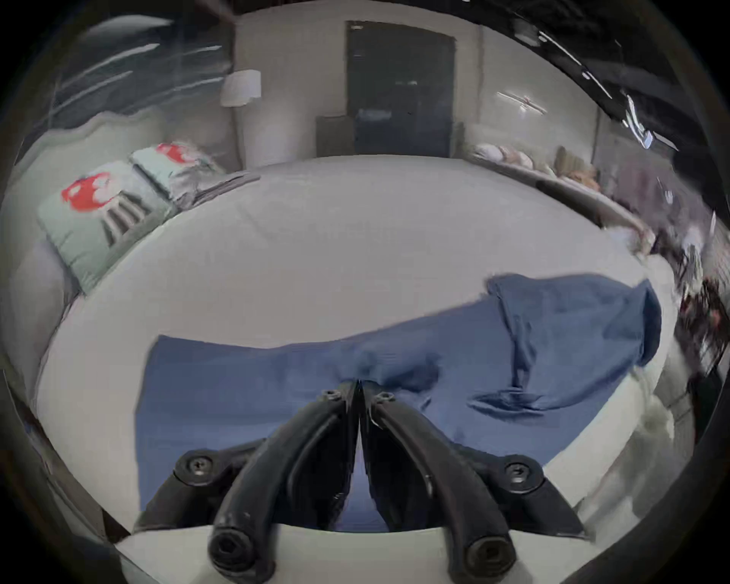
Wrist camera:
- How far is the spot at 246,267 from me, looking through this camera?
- about 0.23 m
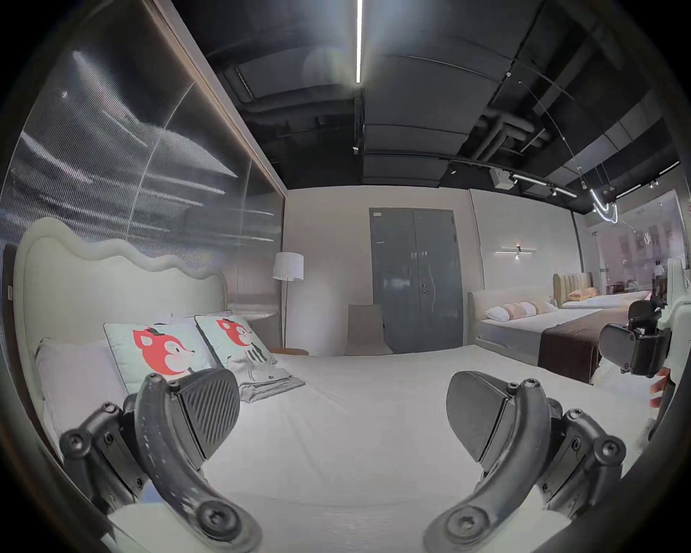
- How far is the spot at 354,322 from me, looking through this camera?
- about 2.17 m
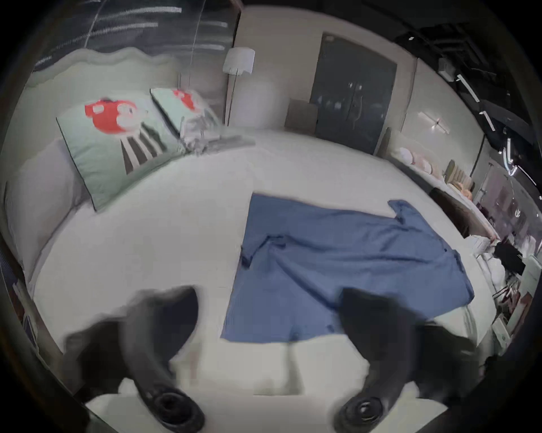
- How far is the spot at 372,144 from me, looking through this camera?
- about 2.46 m
